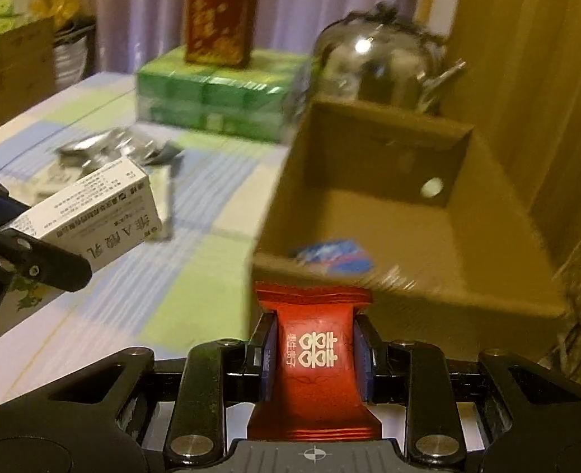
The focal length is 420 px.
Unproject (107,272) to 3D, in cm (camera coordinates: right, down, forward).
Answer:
(-18.6, 3.6, 39.9)

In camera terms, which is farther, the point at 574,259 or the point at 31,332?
the point at 574,259

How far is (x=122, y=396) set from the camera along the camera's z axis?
0.07 meters

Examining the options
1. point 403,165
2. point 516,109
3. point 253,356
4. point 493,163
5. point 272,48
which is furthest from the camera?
point 272,48

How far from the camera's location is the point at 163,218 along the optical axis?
44.5 cm

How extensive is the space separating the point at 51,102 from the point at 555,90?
101.3 cm

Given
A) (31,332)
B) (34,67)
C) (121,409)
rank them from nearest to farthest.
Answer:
1. (121,409)
2. (31,332)
3. (34,67)

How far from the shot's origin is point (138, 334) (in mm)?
346

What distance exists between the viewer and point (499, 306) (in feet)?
0.79

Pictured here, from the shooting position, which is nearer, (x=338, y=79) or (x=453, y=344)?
(x=453, y=344)

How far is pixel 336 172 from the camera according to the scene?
1.836ft

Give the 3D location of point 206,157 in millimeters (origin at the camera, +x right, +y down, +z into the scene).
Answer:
(-124, -115, 607)

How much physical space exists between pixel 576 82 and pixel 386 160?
51.5 centimetres

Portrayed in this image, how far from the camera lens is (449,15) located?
2.366 ft

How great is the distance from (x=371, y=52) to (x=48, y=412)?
679 mm

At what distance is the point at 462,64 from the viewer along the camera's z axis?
0.57 metres

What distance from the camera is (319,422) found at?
101mm

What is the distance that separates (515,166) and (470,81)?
217 millimetres

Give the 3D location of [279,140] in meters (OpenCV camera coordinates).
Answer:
(-0.018, -0.154, 0.666)

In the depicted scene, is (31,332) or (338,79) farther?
(338,79)

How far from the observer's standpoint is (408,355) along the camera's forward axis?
0.291 feet

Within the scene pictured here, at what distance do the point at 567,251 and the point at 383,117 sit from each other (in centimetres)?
70.7

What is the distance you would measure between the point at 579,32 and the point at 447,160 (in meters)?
0.47
